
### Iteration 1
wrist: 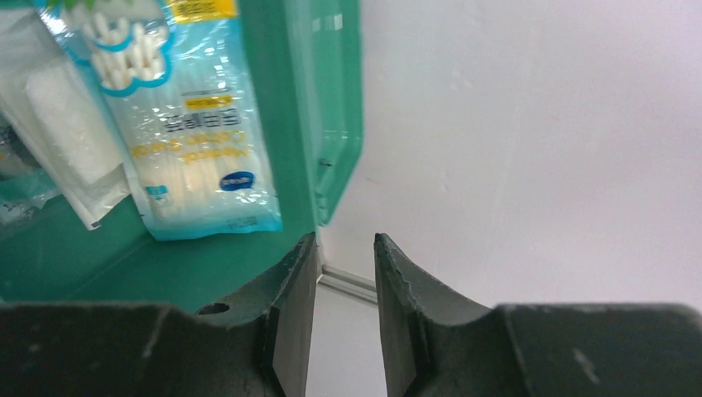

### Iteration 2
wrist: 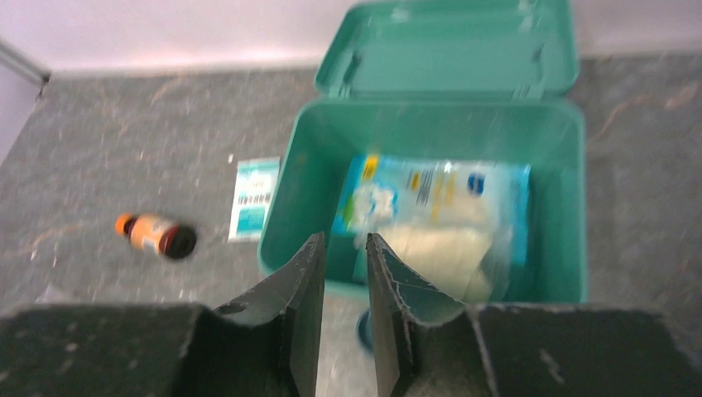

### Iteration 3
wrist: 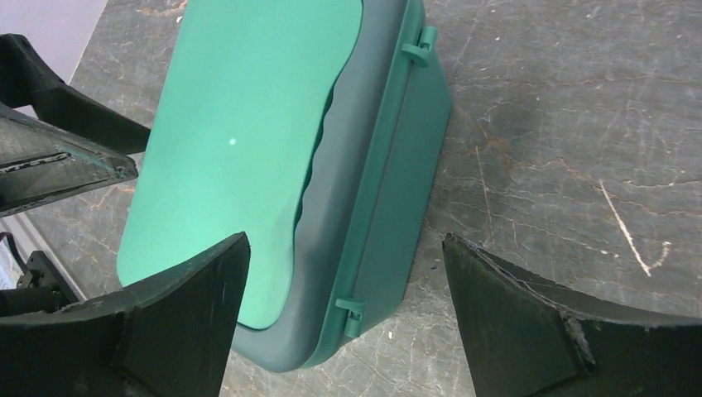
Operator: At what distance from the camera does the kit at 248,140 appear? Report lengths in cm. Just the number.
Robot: 18.9
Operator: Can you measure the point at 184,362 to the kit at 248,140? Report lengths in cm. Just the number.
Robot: 12.3
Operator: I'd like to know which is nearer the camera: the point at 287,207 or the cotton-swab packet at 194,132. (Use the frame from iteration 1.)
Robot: cotton-swab packet at 194,132
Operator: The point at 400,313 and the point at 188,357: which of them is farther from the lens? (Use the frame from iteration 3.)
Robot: point at 400,313
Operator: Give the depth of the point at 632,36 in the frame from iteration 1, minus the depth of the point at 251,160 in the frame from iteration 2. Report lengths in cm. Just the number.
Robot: -19.9
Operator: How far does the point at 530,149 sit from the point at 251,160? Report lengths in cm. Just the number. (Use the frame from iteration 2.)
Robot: 32.5
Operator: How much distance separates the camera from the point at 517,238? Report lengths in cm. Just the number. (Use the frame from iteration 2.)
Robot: 30.2
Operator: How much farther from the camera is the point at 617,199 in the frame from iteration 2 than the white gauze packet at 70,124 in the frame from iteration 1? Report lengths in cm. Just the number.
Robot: 14.9
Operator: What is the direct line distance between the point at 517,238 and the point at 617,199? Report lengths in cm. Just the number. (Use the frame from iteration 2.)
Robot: 11.4
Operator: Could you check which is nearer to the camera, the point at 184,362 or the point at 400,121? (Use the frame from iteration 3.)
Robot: point at 184,362
